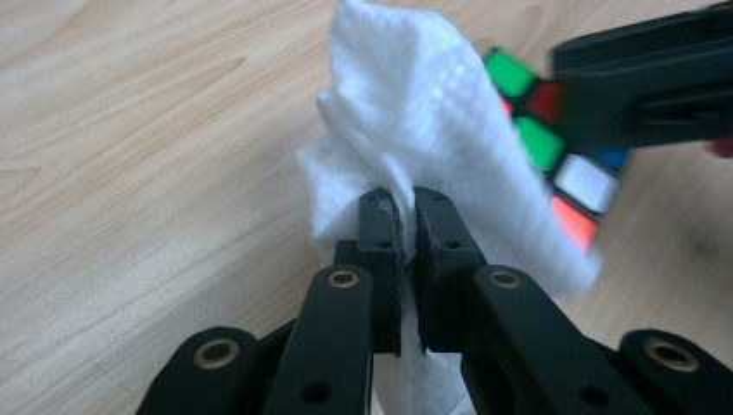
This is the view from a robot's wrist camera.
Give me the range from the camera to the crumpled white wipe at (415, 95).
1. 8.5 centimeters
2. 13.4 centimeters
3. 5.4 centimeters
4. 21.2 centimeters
1.

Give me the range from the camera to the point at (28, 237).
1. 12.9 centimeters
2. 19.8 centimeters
1.

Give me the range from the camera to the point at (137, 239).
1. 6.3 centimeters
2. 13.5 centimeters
2.

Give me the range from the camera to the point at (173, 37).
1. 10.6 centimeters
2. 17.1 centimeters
2.

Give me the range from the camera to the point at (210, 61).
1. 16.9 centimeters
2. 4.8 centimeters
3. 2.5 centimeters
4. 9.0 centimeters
1.

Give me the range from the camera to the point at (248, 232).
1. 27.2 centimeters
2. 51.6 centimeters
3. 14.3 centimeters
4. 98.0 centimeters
3.

